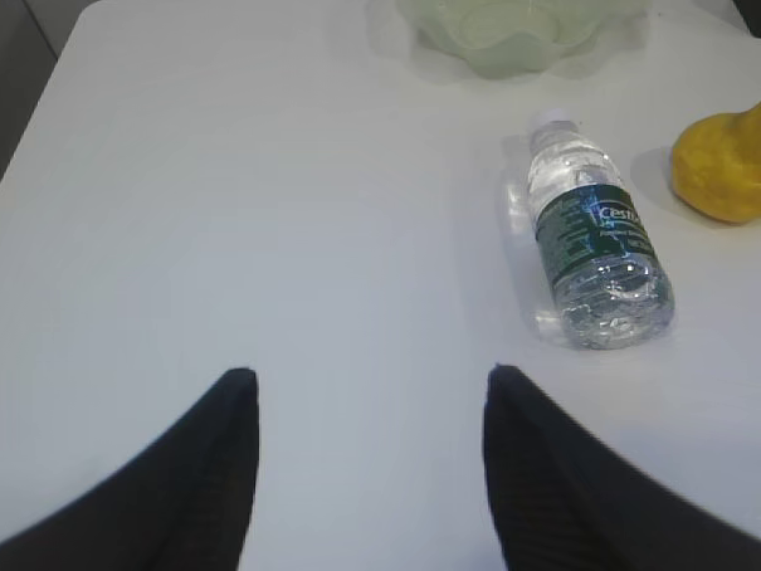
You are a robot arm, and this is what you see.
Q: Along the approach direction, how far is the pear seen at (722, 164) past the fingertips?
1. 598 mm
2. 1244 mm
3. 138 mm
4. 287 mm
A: 4
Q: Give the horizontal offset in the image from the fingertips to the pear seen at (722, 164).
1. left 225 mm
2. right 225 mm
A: 2
